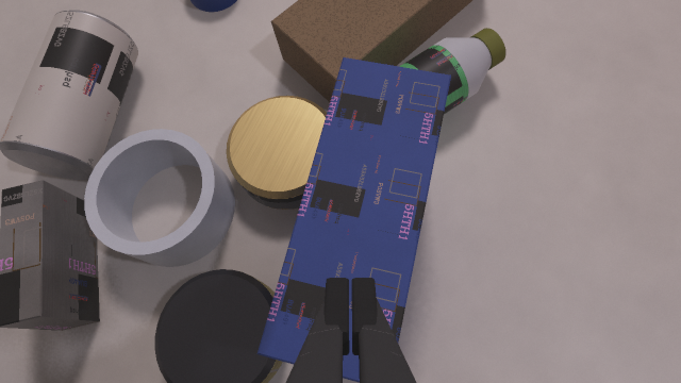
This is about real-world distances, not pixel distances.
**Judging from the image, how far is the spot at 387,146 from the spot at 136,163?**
About 215 mm.

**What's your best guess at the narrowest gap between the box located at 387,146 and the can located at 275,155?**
About 6 mm.

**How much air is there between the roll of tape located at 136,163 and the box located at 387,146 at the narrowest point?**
About 79 mm.

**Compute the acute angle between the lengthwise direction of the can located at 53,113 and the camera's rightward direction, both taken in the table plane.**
About 81°.

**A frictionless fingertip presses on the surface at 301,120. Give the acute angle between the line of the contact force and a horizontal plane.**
About 90°.

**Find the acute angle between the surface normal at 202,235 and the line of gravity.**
About 90°.

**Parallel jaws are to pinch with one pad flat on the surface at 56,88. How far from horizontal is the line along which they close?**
About 70°.

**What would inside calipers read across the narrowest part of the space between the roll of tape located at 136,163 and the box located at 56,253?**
About 20 mm.

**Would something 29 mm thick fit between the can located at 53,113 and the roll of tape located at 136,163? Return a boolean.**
False

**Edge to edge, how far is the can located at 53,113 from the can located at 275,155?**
About 101 mm.

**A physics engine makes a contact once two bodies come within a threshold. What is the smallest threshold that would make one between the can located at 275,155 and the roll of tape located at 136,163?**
About 8 mm.

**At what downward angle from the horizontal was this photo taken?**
About 70°.

